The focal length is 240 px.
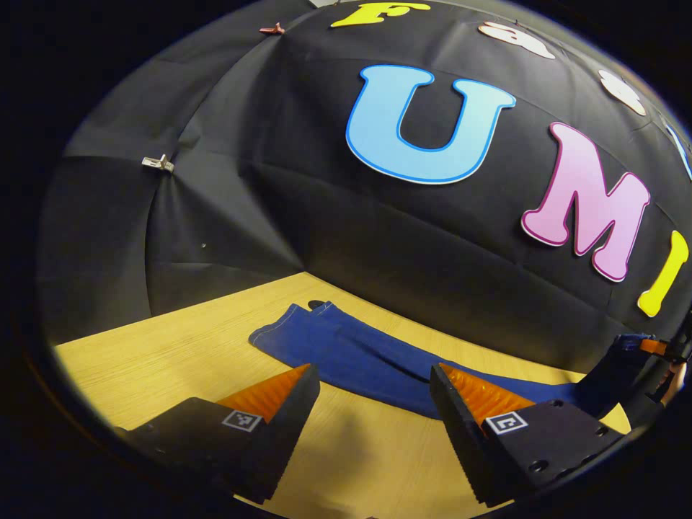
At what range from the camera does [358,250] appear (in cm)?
52.0

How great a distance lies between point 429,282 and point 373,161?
0.311 metres

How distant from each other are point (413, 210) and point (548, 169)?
298mm

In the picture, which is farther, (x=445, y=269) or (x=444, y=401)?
(x=445, y=269)

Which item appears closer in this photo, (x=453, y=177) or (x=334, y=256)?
(x=453, y=177)

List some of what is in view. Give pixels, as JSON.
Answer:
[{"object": "worktop", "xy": [156, 360]}]

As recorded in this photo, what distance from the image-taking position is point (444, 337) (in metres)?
0.487

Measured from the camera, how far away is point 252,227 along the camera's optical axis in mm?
622

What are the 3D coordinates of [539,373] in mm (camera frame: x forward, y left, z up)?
(353, -468, -327)

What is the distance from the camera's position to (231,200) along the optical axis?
23.49 inches

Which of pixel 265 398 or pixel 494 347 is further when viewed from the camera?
pixel 494 347

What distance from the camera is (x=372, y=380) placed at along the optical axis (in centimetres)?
29.5

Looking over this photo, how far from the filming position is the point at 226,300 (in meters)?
0.412

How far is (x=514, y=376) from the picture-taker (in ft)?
1.118

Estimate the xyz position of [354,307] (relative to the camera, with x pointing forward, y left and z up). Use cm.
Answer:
(54.6, -1.8, -13.1)

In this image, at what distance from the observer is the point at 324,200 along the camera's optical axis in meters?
0.504

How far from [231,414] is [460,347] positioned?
1.711 ft

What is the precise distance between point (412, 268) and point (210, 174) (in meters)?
0.638
